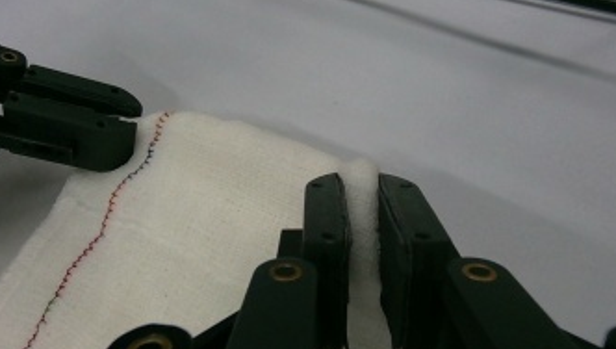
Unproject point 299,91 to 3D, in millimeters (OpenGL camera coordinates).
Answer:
(-3, 32, -158)

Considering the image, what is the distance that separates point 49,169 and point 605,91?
0.723 ft

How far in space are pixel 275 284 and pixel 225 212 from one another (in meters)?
0.049

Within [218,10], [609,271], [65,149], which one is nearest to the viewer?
[609,271]

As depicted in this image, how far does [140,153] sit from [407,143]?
9.4cm

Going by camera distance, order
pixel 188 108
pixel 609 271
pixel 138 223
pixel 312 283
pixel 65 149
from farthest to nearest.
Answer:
pixel 188 108, pixel 65 149, pixel 138 223, pixel 609 271, pixel 312 283

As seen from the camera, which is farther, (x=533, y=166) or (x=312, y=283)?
(x=533, y=166)

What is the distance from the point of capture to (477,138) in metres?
0.123

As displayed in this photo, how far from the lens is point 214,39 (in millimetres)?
193

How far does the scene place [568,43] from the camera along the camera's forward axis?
12.8 centimetres

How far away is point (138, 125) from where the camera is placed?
15.9 centimetres

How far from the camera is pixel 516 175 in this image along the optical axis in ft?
0.371

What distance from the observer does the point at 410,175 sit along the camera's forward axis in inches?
4.91

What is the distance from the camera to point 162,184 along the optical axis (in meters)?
0.127

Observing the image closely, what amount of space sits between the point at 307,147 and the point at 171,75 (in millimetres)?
110

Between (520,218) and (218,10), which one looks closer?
(520,218)

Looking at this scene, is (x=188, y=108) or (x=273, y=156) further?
(x=188, y=108)

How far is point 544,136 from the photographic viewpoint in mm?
116

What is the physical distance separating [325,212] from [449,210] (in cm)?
5.0

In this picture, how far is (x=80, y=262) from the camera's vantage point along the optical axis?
0.386 ft

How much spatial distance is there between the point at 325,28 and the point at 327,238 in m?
0.122

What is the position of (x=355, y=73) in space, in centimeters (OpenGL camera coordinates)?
(1.8, 3.8, -15.3)

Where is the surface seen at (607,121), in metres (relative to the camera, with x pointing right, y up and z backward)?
(0.086, 0.015, -0.112)
